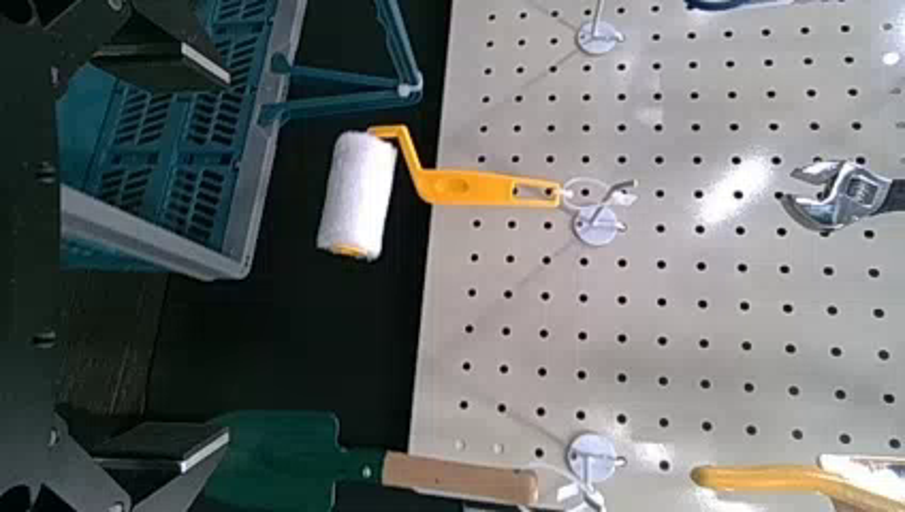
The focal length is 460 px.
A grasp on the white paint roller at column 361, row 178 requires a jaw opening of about 4 centimeters.
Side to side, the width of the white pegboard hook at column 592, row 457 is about 3 centimeters.
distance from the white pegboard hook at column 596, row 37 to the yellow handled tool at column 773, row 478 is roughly 35 centimeters
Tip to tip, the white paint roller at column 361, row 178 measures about 8 centimeters.
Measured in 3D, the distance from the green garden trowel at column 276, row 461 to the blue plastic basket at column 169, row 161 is 24 centimeters.
